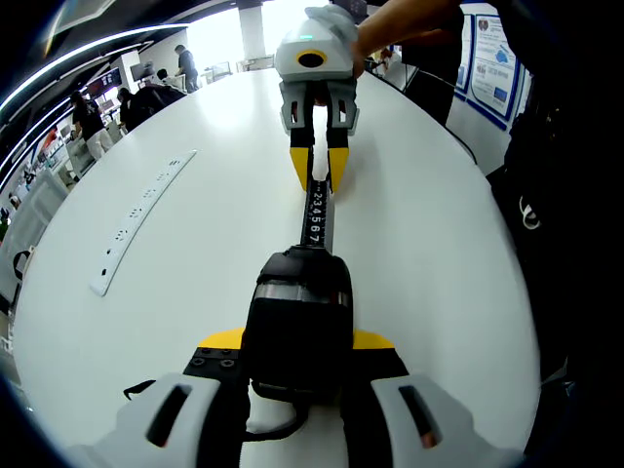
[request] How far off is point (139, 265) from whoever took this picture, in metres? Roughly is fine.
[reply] 0.18 metres
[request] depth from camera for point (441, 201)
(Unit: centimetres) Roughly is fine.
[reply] 23 centimetres
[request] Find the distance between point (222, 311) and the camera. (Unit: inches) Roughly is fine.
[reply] 6 inches
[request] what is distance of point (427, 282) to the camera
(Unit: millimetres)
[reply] 164 millimetres
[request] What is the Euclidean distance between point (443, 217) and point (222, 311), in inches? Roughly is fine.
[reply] 10 inches
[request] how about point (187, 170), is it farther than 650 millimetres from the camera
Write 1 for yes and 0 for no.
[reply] 0
